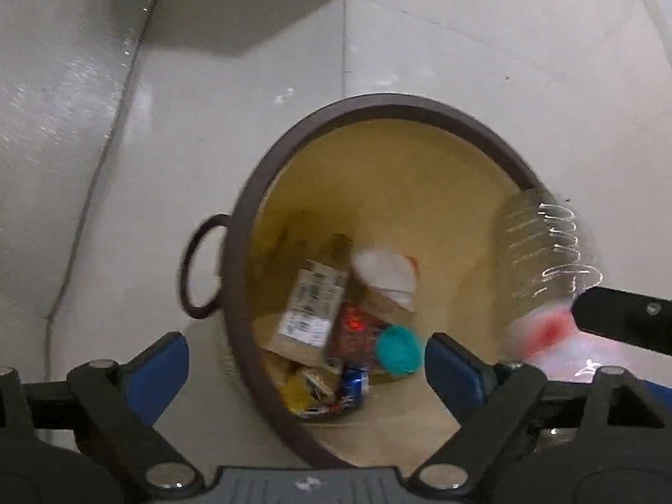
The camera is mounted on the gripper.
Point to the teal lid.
(399, 350)
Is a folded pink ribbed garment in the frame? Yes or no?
no
